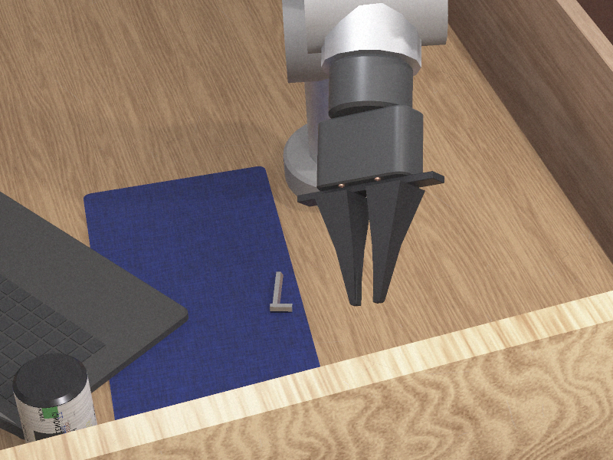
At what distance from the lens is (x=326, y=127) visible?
1329mm

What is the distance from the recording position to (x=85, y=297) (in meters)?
1.724

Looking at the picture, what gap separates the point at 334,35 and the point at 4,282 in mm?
580

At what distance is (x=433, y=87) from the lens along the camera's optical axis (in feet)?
6.517

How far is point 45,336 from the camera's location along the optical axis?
1683 mm

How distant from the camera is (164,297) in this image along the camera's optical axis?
5.634 feet

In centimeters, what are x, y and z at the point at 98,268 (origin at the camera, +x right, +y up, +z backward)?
(-21.6, -4.0, -175.5)

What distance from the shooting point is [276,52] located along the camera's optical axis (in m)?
2.059

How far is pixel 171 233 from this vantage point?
1.810 m

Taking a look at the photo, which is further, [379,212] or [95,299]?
[95,299]

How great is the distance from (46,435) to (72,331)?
211mm

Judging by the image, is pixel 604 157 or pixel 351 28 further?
pixel 604 157

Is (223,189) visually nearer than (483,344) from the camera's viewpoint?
No

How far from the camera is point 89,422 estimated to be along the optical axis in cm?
150.8

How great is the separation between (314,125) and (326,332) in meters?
0.241

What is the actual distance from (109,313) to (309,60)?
1.068ft

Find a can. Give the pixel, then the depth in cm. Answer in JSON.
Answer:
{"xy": [53, 396], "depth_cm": 146.9}

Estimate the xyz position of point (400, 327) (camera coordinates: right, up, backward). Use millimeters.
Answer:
(94, -97, -1685)
